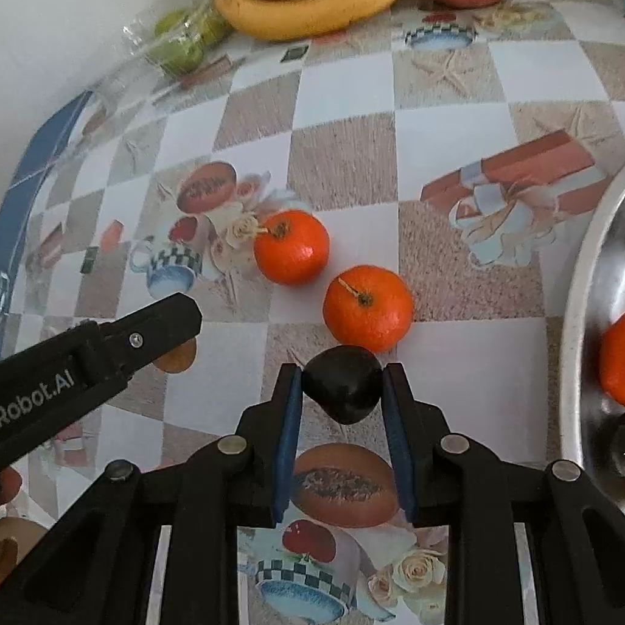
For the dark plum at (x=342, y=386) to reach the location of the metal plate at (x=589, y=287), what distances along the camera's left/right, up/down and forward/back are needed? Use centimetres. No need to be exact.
right 9 cm / up 3 cm / back 0 cm

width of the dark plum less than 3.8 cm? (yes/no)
yes

